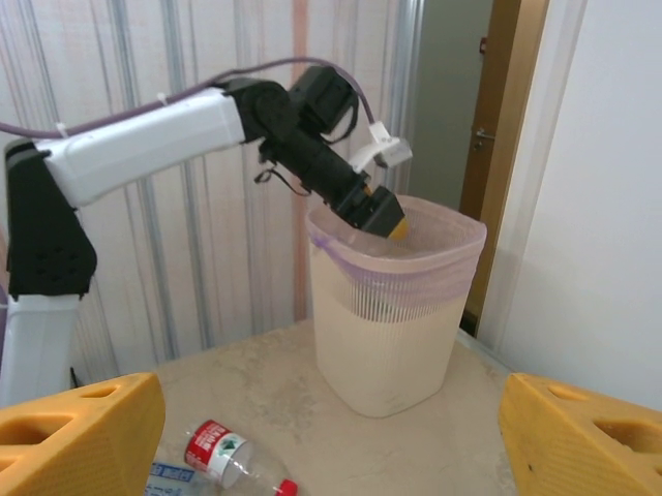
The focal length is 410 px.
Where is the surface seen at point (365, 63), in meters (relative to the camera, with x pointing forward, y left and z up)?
(0.828, -0.076, 0.372)

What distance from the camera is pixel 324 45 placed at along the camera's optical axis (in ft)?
2.532

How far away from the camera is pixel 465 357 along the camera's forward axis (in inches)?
31.94

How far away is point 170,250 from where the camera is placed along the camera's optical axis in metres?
0.772

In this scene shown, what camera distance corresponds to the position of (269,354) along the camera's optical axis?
80.4cm

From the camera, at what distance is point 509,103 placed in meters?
0.771

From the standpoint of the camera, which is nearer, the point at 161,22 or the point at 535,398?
the point at 535,398

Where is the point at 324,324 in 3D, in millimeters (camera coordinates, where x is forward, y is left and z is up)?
(681, 7, -133)

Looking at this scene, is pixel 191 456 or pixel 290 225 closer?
pixel 191 456

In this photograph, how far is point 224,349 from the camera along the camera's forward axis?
2.671ft

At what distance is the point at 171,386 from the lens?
2.360ft

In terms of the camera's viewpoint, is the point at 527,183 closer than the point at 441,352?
No

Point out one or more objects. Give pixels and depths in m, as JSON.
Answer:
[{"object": "red-labelled bottle", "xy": [222, 456], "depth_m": 0.526}, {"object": "bin", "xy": [388, 320], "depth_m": 0.569}]

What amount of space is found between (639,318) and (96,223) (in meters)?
0.901

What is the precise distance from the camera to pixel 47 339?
1.268 ft

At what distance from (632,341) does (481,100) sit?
1.767 meters

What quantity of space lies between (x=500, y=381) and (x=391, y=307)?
1.126 feet

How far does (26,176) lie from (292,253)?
2.024 feet
